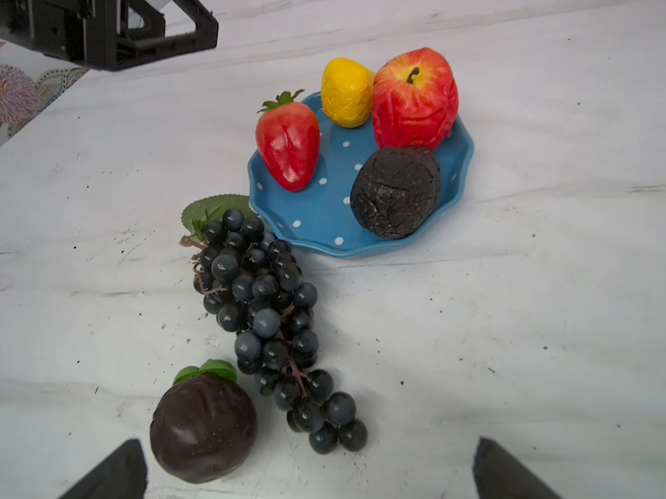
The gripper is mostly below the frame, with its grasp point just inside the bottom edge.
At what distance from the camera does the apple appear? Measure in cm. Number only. 25.0
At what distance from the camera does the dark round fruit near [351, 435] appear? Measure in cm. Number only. 20.3
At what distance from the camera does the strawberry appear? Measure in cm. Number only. 28.9
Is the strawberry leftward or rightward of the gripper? left
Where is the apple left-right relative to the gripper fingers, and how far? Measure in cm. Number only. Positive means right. 7.7
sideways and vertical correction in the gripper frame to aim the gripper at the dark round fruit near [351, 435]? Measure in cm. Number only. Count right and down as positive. (2.5, 8.4)
